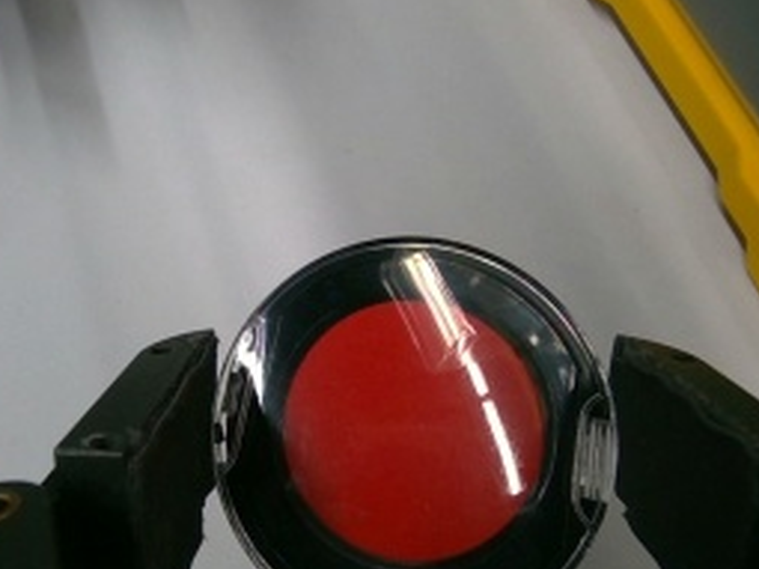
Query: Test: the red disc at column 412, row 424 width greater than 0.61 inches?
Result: Yep.
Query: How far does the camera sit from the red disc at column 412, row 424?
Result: Roughly 8.3 centimeters.
